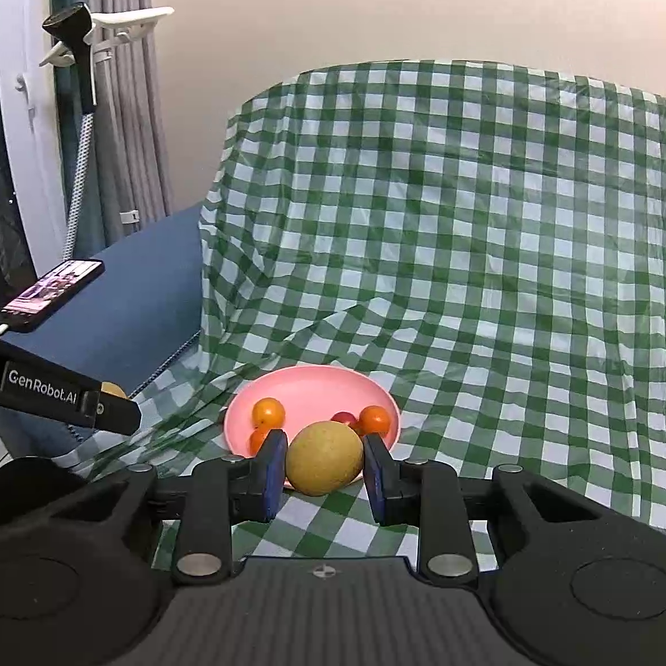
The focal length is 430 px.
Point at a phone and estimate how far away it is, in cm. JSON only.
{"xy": [24, 313], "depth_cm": 39.4}
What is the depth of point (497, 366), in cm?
57.7
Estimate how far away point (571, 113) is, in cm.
59.9
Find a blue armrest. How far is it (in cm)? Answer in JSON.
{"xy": [123, 326], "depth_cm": 47.2}
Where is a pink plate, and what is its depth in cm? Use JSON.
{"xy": [312, 393], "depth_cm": 53.9}
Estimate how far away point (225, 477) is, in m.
0.089
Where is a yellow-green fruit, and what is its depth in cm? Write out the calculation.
Pixel: (325, 454)
Opposite edges: (324, 421), (324, 493)
Apparent size = 493 - 421 = 72 px
Physical size ≈ 2.4 cm
Distance from the camera = focal length × physical size / apparent size = 430 × 2.4 / 72 = 14.3 cm
